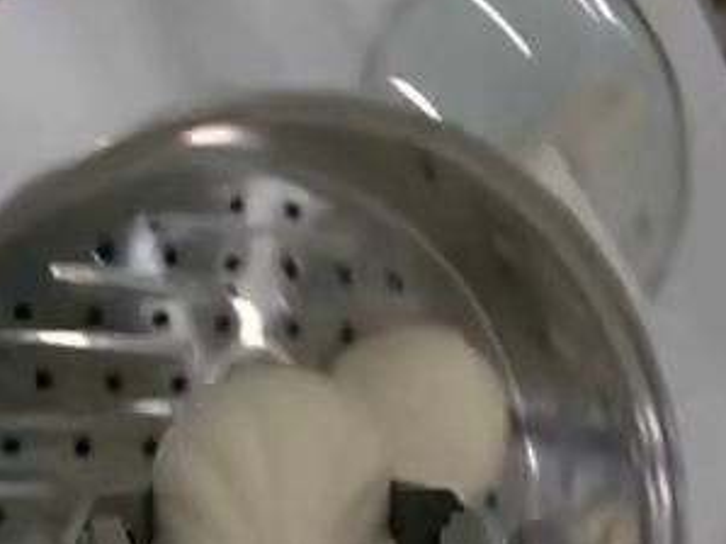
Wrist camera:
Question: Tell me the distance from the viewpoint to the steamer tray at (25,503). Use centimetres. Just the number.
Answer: 25.3

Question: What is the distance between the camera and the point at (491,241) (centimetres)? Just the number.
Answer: 32.2

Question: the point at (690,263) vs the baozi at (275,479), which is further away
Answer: point at (690,263)

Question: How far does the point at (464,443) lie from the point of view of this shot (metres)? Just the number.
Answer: 0.302

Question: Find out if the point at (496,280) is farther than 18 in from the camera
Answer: no

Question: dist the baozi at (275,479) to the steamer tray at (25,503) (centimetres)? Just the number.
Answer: 10.0

